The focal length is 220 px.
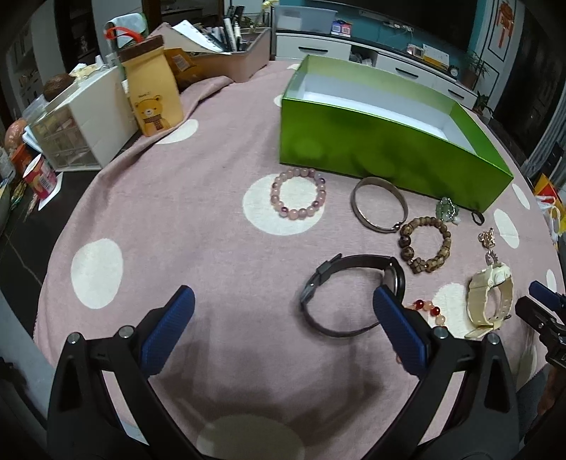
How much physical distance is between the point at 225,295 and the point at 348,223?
0.380ft

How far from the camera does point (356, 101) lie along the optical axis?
31.6cm

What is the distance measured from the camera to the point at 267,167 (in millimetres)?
214

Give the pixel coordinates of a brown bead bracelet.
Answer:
(425, 245)

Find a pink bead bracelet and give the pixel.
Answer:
(298, 194)

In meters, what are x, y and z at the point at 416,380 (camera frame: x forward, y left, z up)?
(0.107, -0.099, -0.115)

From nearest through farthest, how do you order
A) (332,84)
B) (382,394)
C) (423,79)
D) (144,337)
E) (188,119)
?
(144,337) < (382,394) < (188,119) < (332,84) < (423,79)

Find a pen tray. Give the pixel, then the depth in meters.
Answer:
[234,56], 0.303 meters

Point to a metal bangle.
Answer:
(379, 204)

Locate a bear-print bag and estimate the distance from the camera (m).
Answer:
(153, 95), 0.204 m

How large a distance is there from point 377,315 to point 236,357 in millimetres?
91

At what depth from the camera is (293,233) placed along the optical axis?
173 mm

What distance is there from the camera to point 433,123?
0.297 meters

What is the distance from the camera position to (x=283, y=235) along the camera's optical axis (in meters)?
0.172

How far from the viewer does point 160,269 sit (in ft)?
0.491

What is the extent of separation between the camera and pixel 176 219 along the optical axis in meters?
0.175

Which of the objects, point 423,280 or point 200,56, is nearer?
point 423,280

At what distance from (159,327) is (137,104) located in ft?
0.917

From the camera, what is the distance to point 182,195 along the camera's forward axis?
19.0 centimetres

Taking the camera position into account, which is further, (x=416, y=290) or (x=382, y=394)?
(x=416, y=290)

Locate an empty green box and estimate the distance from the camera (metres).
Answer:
(389,155), 0.179 metres

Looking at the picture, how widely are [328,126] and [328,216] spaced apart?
0.259 feet

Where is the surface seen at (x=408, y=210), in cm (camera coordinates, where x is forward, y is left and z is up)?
(19.2, -12.5, 1.4)
